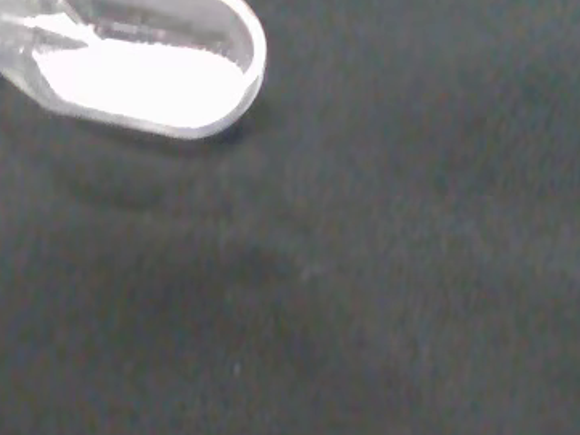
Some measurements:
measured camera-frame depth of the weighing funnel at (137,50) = 23 centimetres
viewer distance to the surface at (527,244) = 20 centimetres
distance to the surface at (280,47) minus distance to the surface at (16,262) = 3 centimetres
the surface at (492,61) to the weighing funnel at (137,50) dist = 8 centimetres
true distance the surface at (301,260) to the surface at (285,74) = 5 centimetres
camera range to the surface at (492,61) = 23 centimetres
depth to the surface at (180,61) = 23 centimetres
